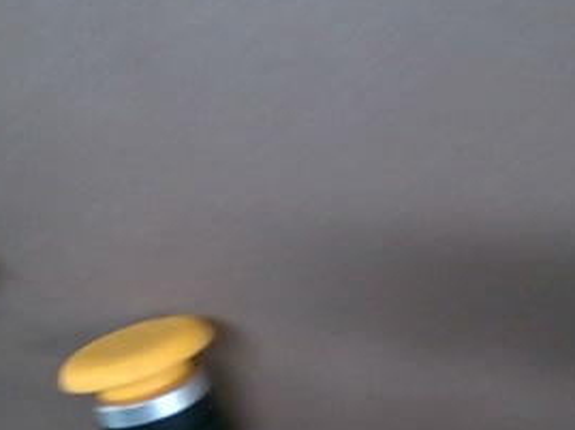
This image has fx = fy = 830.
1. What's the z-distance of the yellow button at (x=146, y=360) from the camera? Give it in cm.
20.5
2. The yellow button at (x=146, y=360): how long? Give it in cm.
3.9
